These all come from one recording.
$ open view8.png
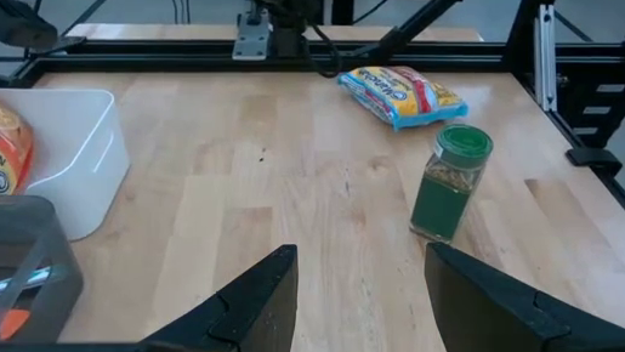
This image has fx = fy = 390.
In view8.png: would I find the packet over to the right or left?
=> right
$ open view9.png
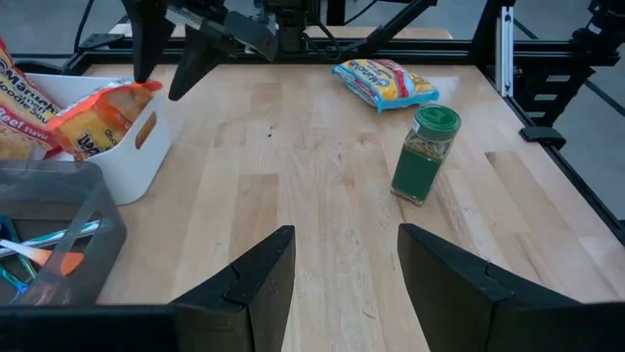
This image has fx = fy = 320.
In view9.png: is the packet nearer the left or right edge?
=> left
